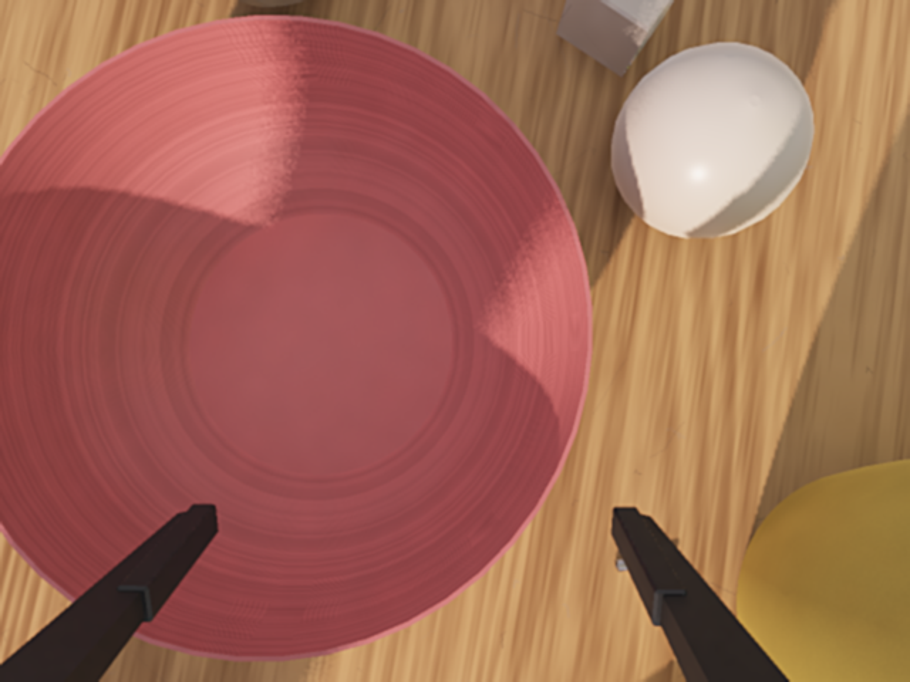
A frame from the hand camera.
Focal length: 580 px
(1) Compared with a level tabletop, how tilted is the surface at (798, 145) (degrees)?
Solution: 40
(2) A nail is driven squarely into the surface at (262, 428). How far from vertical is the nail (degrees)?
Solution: 0
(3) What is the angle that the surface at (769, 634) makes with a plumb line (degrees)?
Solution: 12
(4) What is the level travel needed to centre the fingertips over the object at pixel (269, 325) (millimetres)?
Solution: 56
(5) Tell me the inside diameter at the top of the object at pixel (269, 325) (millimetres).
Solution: 155
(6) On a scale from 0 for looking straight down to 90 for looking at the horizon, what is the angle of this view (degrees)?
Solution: 4
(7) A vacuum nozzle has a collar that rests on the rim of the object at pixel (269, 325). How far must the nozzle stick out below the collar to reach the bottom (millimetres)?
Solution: 58
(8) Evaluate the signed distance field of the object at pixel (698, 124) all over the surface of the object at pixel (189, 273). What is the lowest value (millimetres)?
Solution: 33
